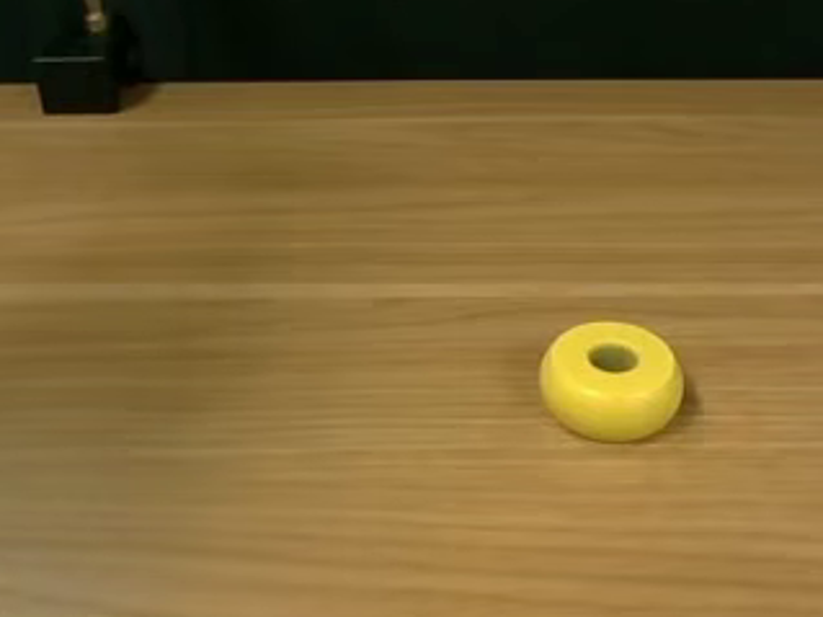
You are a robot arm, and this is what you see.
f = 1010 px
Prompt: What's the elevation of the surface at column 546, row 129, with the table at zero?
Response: It's 0.0 centimeters up.

